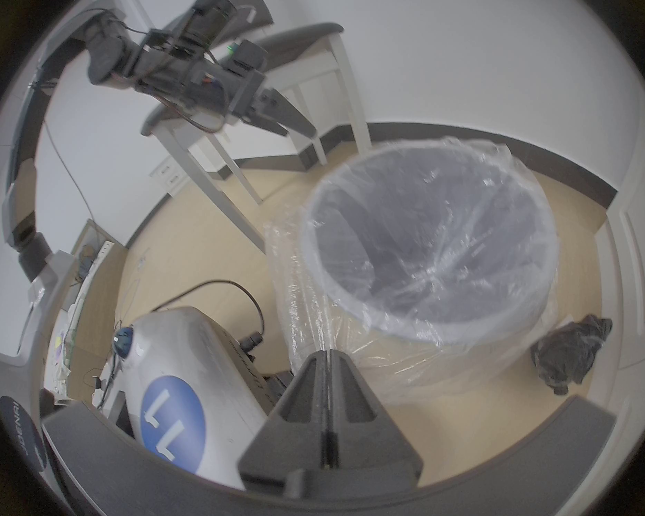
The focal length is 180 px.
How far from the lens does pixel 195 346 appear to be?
14.5 centimetres

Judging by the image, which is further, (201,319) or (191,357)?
(201,319)

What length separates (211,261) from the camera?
0.634 m

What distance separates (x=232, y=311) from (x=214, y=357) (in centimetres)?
34.9

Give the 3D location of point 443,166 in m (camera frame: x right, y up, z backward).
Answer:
(0.152, 0.117, -0.183)

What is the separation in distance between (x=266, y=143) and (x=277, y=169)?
0.156 metres

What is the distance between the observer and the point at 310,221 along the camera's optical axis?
5.95 inches

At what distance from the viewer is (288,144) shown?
2.185 feet

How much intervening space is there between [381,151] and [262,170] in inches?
37.67

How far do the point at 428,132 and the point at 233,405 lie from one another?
86.1 centimetres

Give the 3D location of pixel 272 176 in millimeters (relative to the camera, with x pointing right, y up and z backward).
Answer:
(-254, 414, -851)

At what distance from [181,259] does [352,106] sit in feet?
3.151

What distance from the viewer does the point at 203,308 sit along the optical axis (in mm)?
506

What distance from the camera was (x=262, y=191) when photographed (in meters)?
0.796

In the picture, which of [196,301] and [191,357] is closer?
[191,357]

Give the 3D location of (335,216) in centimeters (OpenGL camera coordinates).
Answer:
(1.3, 4.1, -17.8)

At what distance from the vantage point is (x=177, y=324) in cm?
16.4

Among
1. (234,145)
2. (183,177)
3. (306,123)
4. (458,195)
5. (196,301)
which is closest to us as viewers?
(306,123)

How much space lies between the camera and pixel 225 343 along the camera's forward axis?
17.2 cm

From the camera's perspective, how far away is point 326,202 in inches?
6.76

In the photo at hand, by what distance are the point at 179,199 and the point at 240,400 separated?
2.262 meters

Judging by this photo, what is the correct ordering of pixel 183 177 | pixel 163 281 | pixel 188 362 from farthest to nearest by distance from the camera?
pixel 183 177 → pixel 163 281 → pixel 188 362

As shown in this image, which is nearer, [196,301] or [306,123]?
[306,123]
